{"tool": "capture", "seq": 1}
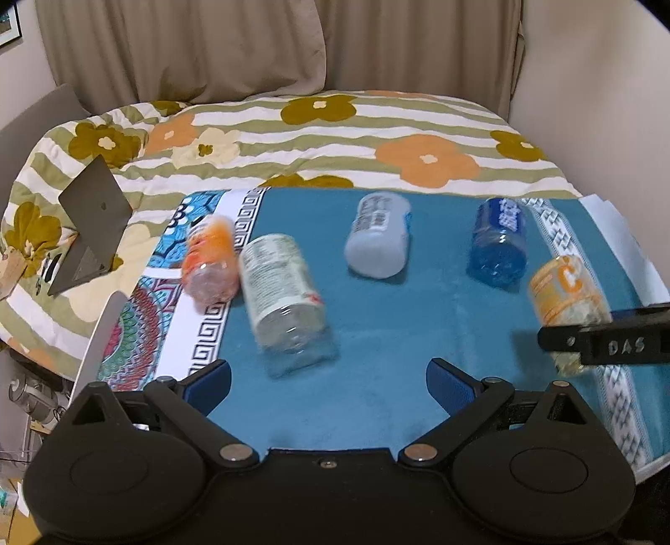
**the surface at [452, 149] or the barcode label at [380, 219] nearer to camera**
barcode label at [380, 219]

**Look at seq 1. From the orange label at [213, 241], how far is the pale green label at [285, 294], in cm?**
10.3

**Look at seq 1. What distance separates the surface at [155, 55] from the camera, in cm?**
93.5

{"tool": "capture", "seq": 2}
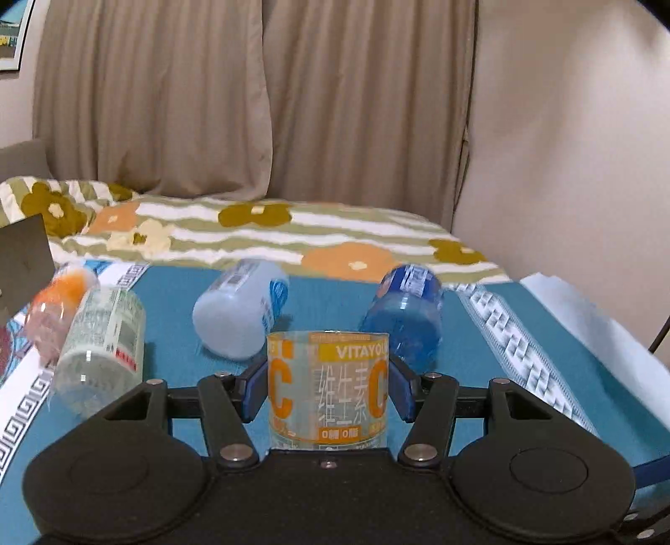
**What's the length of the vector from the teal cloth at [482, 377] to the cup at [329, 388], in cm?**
19.4

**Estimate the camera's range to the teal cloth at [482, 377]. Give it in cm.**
24.0

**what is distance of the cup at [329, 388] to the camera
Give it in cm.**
10.5

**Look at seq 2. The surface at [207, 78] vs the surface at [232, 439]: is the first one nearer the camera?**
No.

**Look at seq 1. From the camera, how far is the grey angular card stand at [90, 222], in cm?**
52.7

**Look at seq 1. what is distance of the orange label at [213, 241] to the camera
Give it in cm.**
28.2

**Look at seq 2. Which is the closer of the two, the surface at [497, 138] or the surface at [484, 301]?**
surface at [484, 301]

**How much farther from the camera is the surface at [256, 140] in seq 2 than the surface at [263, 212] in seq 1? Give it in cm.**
73.3

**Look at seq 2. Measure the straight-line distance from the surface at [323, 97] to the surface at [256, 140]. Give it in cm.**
36.5

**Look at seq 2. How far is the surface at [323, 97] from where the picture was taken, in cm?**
117.5

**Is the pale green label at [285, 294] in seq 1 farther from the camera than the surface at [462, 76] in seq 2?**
No.

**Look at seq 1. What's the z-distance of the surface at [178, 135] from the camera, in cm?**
95.0

